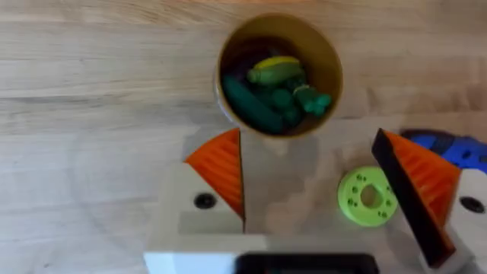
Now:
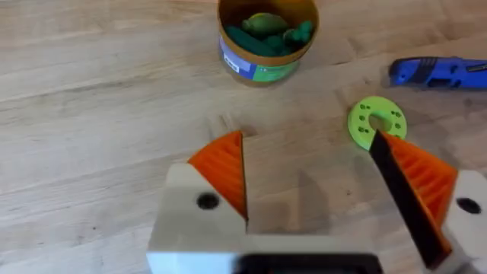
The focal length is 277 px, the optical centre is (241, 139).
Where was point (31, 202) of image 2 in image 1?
out of view
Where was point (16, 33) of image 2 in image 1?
out of view
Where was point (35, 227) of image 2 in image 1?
out of view
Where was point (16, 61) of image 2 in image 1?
out of view
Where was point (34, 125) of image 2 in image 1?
out of view
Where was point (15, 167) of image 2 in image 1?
out of view
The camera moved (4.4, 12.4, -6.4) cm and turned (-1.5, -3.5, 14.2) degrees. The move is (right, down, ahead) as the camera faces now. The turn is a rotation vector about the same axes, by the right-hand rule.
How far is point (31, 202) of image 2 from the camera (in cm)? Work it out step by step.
In image 1: out of view, so can't triangulate
Depth by eye ~ 28.9 cm
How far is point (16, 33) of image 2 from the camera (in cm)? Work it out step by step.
In image 1: out of view, so can't triangulate
Depth by eye ~ 33.9 cm
